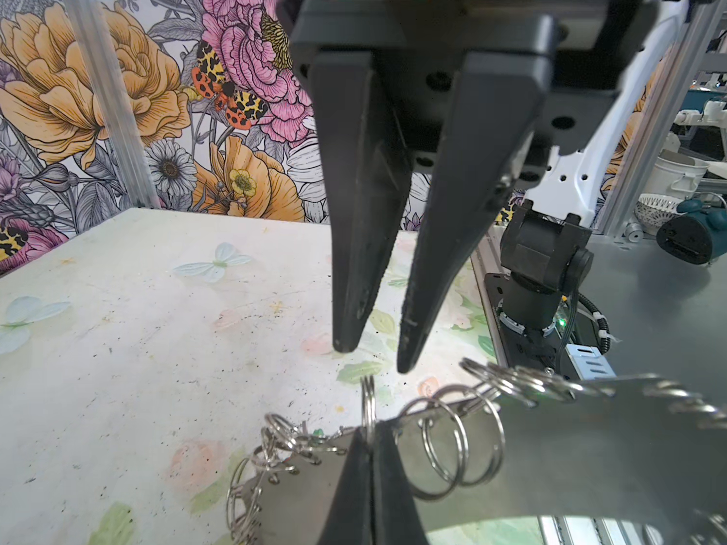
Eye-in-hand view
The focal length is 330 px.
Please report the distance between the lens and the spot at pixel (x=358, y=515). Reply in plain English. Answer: Depth: 0.066 metres.
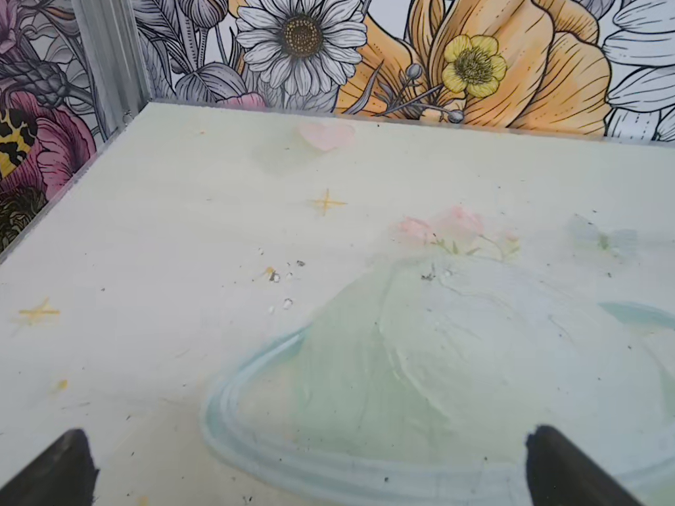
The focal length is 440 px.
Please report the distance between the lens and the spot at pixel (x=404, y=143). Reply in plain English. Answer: Depth: 0.393 metres.
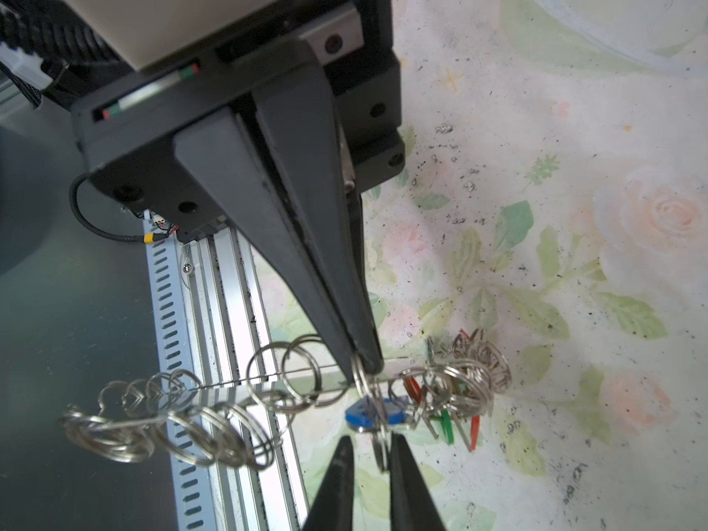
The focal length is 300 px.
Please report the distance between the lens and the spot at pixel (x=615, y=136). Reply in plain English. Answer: Depth: 0.274 metres.
